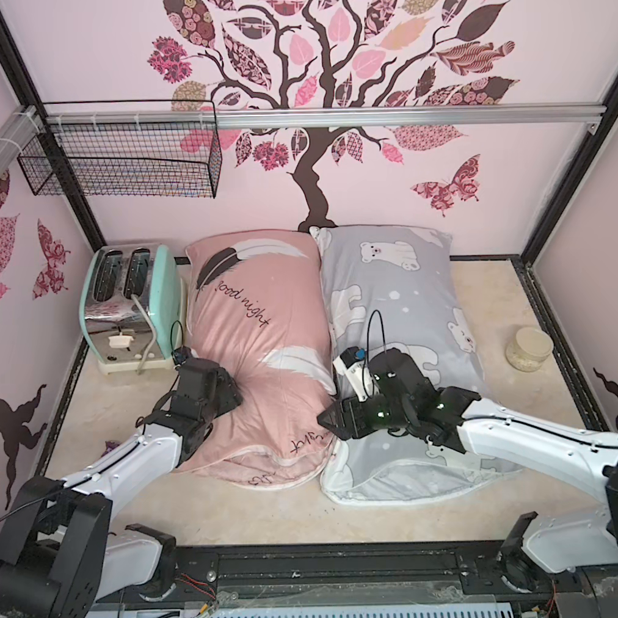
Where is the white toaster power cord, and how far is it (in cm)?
(149, 348), 94.0 cm
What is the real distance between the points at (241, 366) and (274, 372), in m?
0.079
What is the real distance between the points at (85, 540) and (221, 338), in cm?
52.8
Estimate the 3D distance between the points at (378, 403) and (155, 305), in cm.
49.4
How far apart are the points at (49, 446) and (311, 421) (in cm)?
60.1
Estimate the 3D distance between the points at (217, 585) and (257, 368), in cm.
37.1
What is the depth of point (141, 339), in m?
0.925
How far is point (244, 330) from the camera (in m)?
0.908
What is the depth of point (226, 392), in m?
0.821
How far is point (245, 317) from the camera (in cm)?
93.3
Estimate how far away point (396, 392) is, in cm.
65.8
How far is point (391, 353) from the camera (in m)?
0.680
